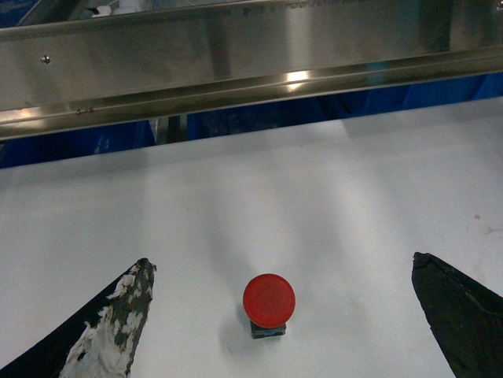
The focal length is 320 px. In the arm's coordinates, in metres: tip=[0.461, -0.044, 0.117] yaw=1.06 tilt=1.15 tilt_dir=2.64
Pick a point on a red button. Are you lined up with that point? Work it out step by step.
Red button: pixel (269, 302)
Where the gripper would land if it went straight down: (280, 361)
Offset right in the picture ≈ -0.007 m
Offset up in the picture ≈ 0.028 m
Picture right, in the arm's axes = (cos(yaw), sin(yaw)) = (cos(1.06), sin(1.06)) = (0.489, 0.872)
Picture up, in the arm's axes = (-sin(yaw), cos(yaw)) = (-0.872, 0.489)
Move = offset right · picture right + offset up · picture up = -0.007 · (0.489, 0.872) + 0.028 · (-0.872, 0.489) = (-0.028, 0.008) m
Target = tip + move = (0.461, -0.044) + (-0.028, 0.008) = (0.433, -0.036) m
Length of the move = √((-0.028)² + 0.008²) = 0.029 m
Lined up (within 0.02 m)? 0.029 ≥ 0.02, so no
